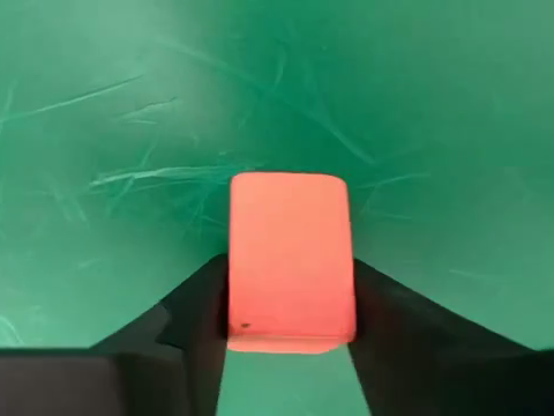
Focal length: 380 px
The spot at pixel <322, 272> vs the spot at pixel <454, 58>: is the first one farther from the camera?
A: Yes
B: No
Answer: B
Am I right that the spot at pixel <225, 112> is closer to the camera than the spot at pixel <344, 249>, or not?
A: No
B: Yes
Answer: A
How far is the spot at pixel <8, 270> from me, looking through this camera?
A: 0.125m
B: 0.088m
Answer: A
